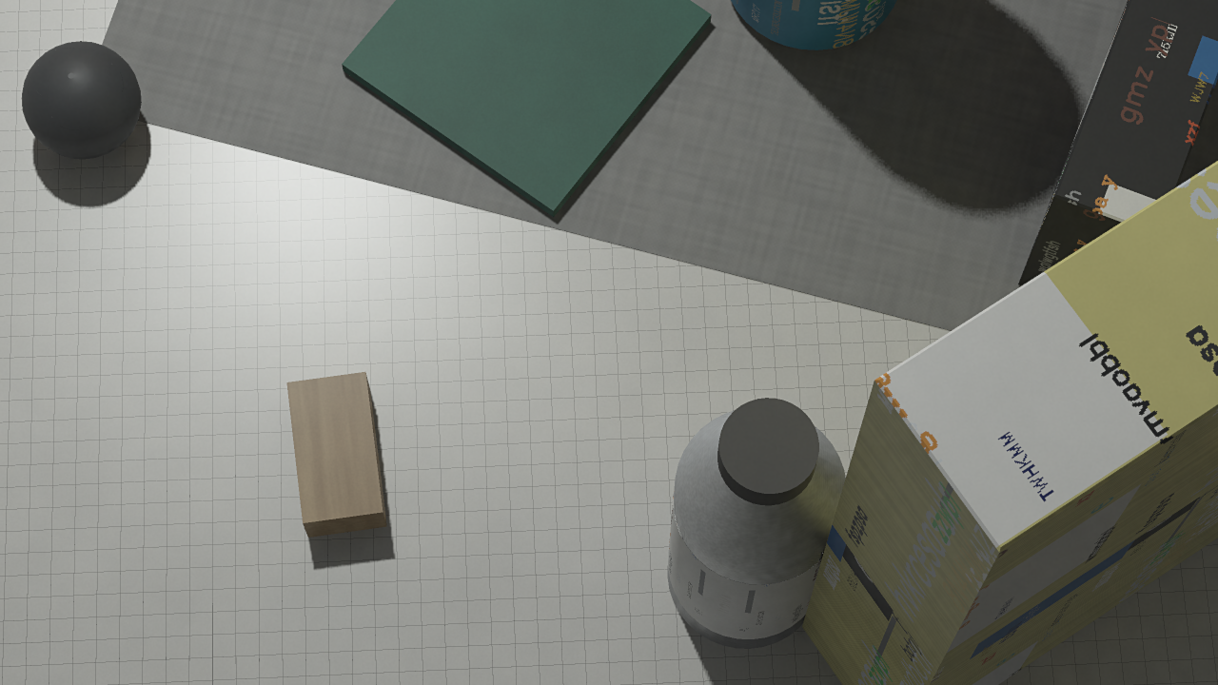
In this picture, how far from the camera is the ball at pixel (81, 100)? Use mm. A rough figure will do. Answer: 994 millimeters.
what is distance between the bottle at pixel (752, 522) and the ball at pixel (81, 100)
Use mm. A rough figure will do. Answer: 306 millimeters.
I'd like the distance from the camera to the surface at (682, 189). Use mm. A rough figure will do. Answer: 1027 millimeters.
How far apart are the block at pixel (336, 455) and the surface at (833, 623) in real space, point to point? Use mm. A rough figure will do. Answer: 185 millimeters.
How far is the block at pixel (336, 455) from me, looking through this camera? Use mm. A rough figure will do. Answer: 974 millimeters.
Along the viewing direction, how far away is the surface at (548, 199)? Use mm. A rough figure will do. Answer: 1019 millimeters.
